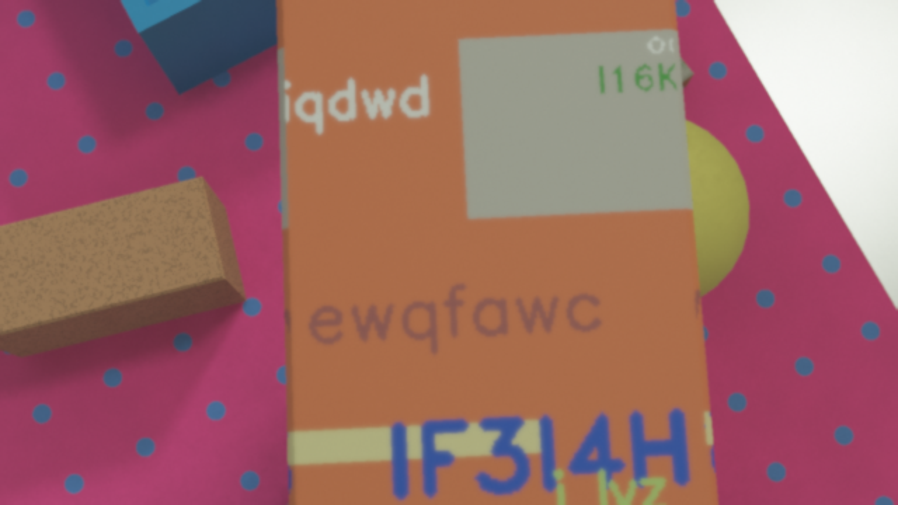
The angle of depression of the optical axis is 79°.
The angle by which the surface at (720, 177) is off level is 38°.
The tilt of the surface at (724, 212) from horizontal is 40°.
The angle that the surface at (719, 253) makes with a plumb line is 37°.
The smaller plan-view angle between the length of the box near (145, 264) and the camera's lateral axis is 14°.
